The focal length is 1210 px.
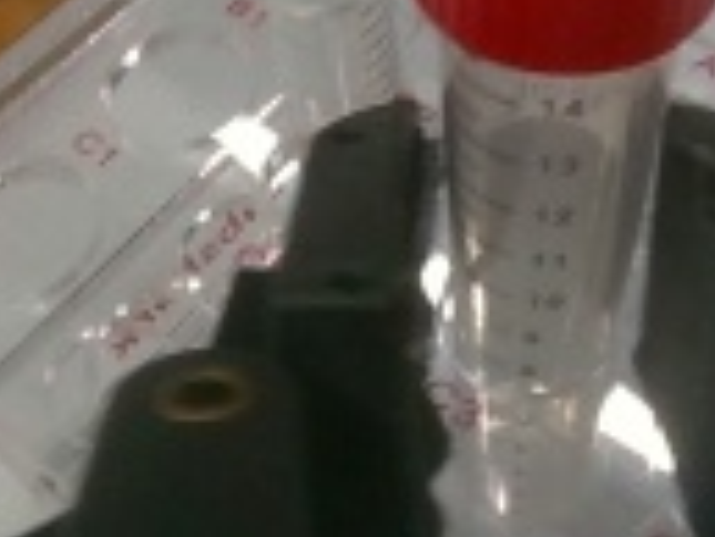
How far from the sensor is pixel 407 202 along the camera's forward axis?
0.288 ft

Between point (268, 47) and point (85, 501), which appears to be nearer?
point (85, 501)

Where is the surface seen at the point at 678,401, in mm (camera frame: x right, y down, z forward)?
(23, 10, 88)

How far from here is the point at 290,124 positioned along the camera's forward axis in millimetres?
133

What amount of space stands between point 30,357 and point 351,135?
44 mm

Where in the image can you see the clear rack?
[74,229]

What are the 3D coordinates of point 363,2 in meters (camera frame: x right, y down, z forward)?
(0.001, -0.031, 0.138)

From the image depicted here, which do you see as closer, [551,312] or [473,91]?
[473,91]

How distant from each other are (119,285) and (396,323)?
5.7cm

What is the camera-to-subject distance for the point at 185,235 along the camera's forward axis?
12.7cm

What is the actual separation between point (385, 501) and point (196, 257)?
0.055 meters

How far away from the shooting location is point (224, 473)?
66 millimetres

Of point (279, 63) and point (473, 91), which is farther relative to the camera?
point (279, 63)

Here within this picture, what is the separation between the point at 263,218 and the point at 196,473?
0.209 ft

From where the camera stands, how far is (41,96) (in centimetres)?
13.5

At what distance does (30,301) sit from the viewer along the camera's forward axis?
4.92 inches

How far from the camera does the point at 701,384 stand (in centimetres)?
8.3

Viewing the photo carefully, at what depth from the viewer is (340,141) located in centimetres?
9.7
